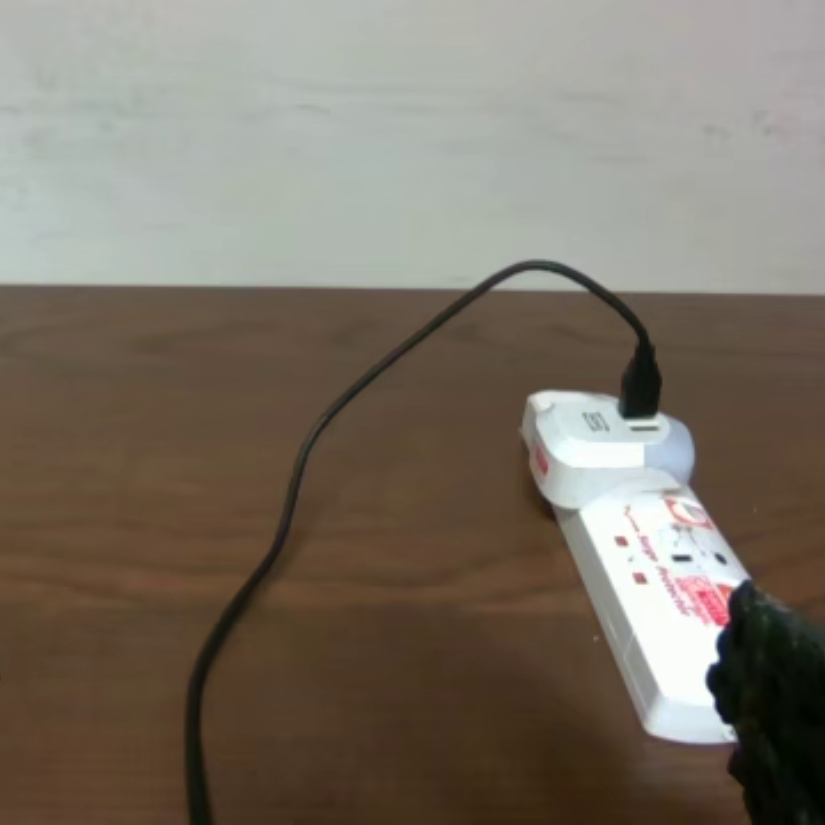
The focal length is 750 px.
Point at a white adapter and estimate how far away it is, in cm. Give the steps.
Pixel: (663, 574)
Edge pixels: (587, 395), (727, 741)
Apparent size = √((727 - 587)² + (741 - 395)²) = 373 px
True size ≈ 15.5 cm
Depth = focal length · true size / apparent size = 750 · 15.5 / 373 = 31.2 cm
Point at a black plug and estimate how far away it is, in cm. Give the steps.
Pixel: (642, 374)
Edge pixels: (637, 417), (646, 342)
Apparent size = √((646 - 637)² + (417 - 342)²) = 76 px
True size ≈ 3.5 cm
Depth = focal length · true size / apparent size = 750 · 3.5 / 76 = 34.5 cm
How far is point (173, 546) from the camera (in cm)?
35.7
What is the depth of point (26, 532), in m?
0.364
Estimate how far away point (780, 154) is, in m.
0.564
